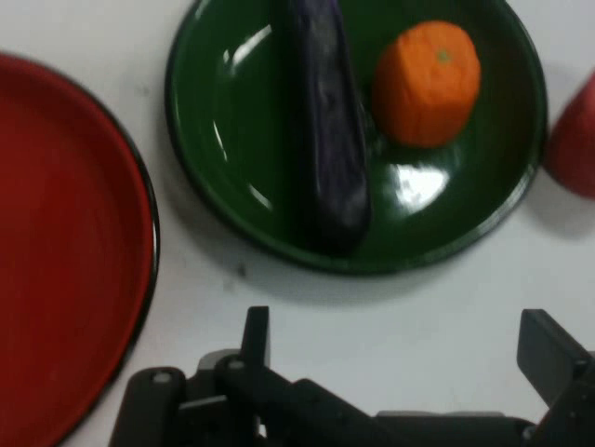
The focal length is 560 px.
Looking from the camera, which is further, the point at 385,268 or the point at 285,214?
the point at 285,214

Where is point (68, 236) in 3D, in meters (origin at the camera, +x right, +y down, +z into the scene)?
(-0.132, 0.008, 0.326)

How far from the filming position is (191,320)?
318mm

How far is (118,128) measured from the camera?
31.0 centimetres

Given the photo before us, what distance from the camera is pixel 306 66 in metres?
0.323

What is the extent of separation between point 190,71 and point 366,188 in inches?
4.94

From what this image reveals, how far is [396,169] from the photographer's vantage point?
348 mm

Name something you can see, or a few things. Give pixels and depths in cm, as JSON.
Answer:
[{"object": "green plate", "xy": [223, 140], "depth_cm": 34.3}, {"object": "red plate", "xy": [66, 262], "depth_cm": 32.2}, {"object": "purple eggplant", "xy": [328, 130], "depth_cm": 31.3}, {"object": "red apple", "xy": [575, 140], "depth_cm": 31.9}, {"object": "orange", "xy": [427, 83], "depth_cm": 31.1}]

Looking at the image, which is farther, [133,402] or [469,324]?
[469,324]

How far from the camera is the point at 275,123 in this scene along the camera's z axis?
35.2 cm

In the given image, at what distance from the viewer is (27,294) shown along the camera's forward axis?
0.317 meters

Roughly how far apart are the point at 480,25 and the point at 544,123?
0.262ft

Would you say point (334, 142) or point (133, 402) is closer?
point (133, 402)

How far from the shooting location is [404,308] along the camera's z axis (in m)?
0.325

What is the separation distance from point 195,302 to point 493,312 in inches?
6.74

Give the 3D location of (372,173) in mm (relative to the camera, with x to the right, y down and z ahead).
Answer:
(46, -30, 347)

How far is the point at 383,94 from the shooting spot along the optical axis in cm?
33.8

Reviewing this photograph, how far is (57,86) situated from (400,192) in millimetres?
208
